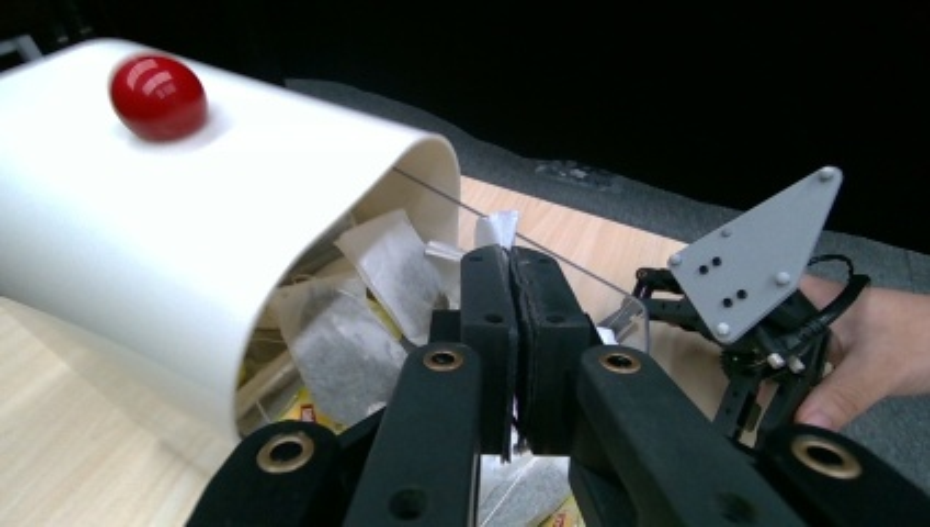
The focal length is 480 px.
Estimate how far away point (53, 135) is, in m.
0.152
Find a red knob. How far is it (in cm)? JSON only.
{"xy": [156, 88], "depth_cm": 14.0}
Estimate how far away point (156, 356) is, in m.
0.131
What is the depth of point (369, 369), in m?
0.176
